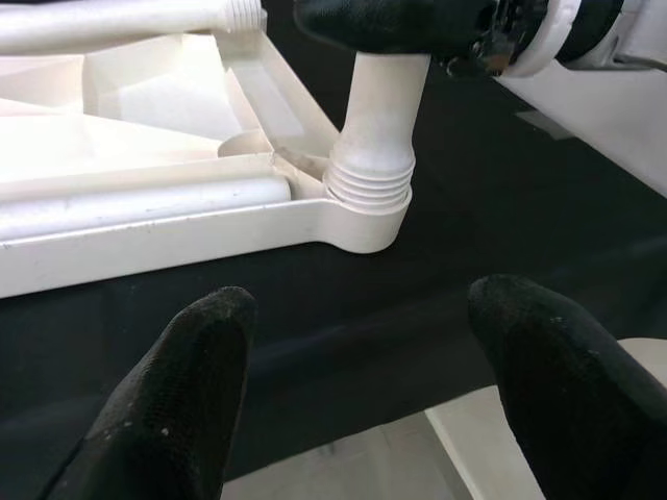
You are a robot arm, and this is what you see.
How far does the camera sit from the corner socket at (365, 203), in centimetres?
23.0

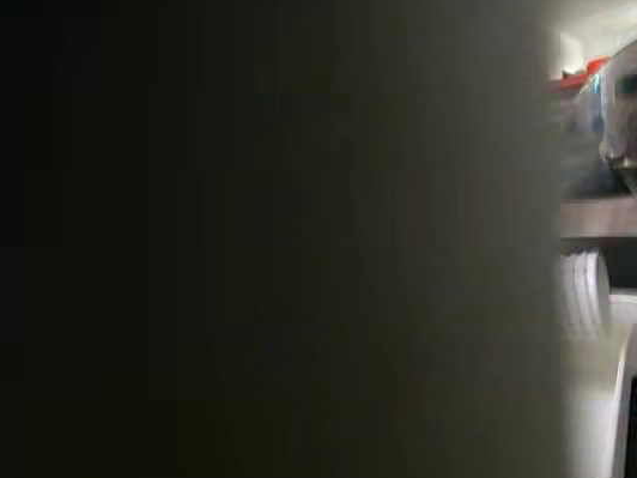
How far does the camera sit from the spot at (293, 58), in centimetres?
8.4

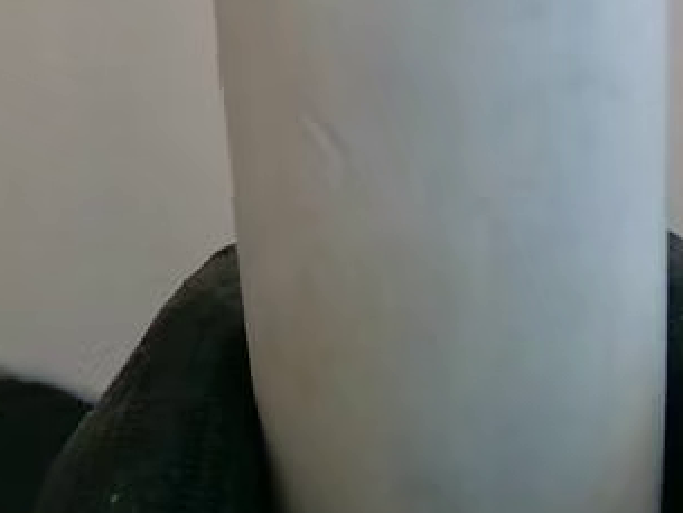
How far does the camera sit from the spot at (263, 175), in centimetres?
6.3

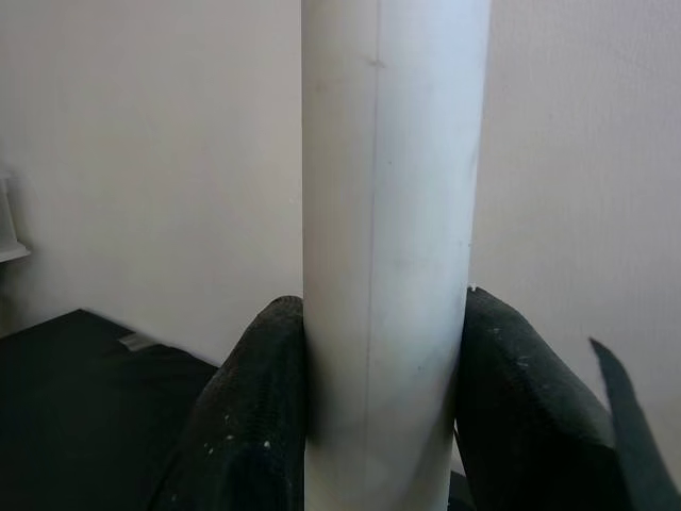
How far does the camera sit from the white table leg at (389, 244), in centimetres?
6.8

